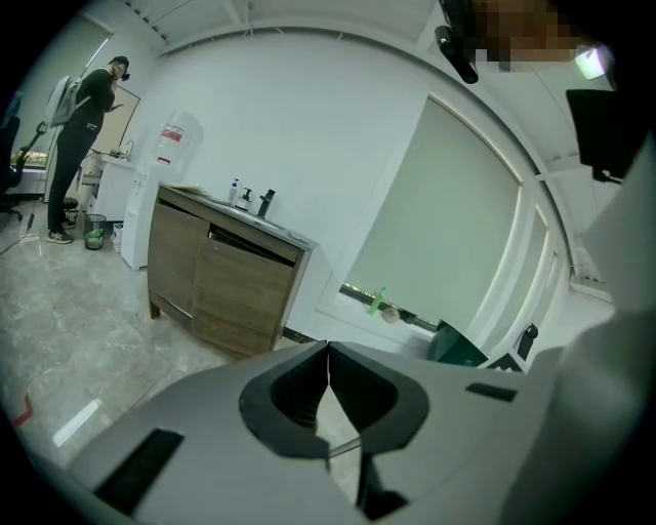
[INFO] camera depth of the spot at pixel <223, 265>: 51.6 cm
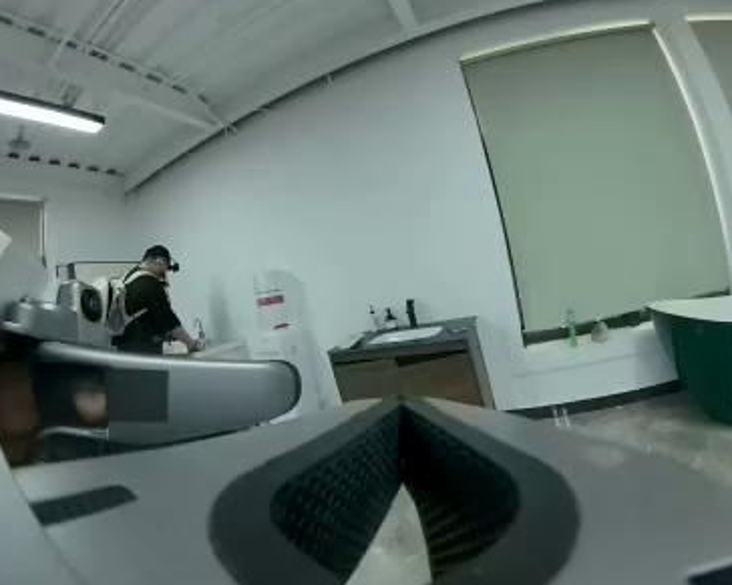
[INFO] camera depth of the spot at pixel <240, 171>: 260.1 cm
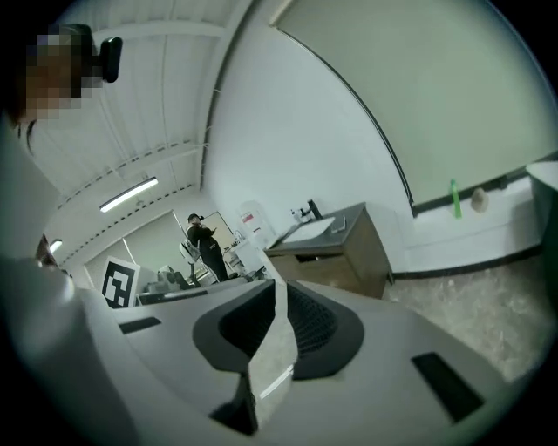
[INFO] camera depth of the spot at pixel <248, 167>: 161.2 cm
